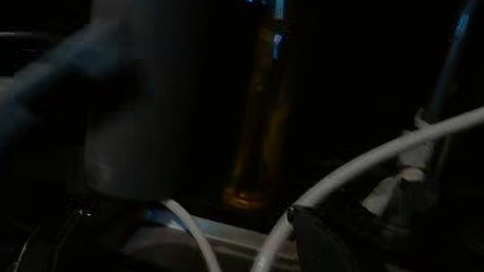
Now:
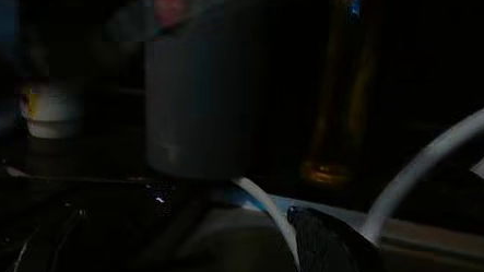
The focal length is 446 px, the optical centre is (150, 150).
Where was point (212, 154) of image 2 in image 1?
[143, 176]
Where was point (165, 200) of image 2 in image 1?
[94, 216]
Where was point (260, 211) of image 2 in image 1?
[183, 230]
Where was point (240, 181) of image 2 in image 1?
[168, 203]
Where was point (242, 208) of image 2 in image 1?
[166, 226]
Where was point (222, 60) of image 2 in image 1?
[158, 91]
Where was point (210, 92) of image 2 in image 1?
[145, 119]
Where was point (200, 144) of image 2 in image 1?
[133, 166]
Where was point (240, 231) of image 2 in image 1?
[165, 248]
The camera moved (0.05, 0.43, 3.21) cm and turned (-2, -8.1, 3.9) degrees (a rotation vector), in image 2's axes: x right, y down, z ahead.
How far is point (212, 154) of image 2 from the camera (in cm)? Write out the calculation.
Same point in image 1: (143, 176)
Lens distortion: small
Without the rotation = (143, 176) rotated by (2, 8.1, -3.9) degrees = (208, 159)
Parallax in y = 159 − 154 = 5 px, too small to triangulate
Depth by eye ≈ 41.4 cm
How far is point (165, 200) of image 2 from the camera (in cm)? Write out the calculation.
Same point in image 1: (94, 216)
Lens distortion: small
Without the rotation = (94, 216) rotated by (2, 8.1, -3.9) degrees = (161, 201)
Parallax in x = 161 − 165 = -4 px, too small to triangulate
Depth by eye ≈ 39.9 cm
